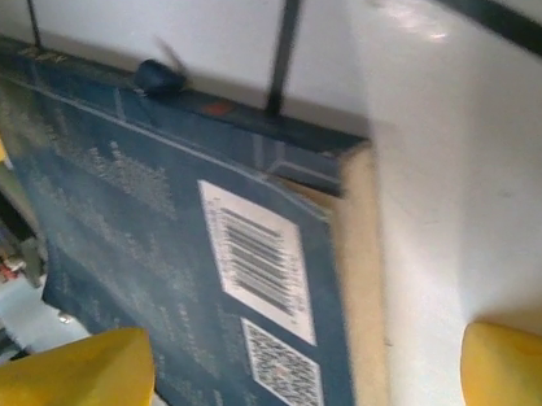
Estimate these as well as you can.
Where is the book vertically relative to where my hand is pointing, in the wrist camera image (centimetres)? Positive means up.

0.5

How far is the book displaced sideways from the gripper fingers (centimetres)? Count left as positive.

2.3

Approach-axis distance from fingertips to the book, please. Give it in centimetres.

3.6

